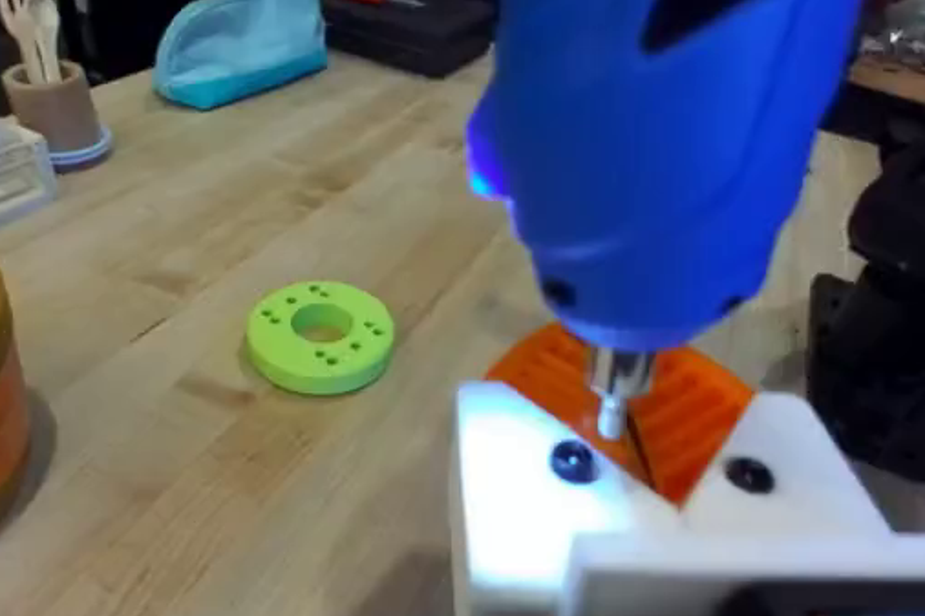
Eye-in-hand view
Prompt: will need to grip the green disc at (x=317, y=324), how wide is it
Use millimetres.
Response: 85 millimetres

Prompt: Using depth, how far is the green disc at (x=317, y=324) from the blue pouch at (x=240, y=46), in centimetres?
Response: 40.4 centimetres

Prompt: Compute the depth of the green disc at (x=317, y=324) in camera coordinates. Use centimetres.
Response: 42.0 centimetres

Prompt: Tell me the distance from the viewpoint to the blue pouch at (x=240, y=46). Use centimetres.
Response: 68.7 centimetres

